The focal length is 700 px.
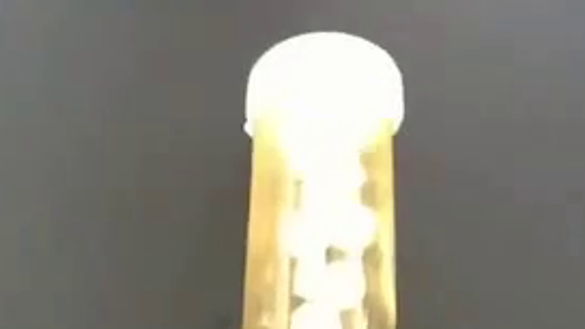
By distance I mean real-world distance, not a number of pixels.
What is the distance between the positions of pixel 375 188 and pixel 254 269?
23mm

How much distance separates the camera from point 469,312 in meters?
0.113

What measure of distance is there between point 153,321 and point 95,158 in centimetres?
3.4

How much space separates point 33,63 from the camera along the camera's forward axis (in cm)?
13.8

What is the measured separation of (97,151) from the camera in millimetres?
126

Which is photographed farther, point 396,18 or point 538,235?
point 396,18

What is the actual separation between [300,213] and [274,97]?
0.023 m

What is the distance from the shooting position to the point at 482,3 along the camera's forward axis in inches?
6.17

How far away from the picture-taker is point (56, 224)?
4.58 inches

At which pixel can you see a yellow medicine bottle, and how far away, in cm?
(319,252), 10.0 cm

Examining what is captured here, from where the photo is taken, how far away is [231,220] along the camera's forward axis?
12.0 centimetres

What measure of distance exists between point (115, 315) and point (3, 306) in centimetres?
1.8

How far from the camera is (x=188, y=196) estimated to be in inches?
4.79

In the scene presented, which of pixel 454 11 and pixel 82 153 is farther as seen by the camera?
pixel 454 11

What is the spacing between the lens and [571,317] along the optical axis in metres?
0.114

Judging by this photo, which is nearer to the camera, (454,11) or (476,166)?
(476,166)

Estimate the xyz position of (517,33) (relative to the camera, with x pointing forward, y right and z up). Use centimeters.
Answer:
(15.2, 4.6, 2.7)

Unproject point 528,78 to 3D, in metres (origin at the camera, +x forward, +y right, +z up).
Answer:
(0.144, 0.046, 0.017)
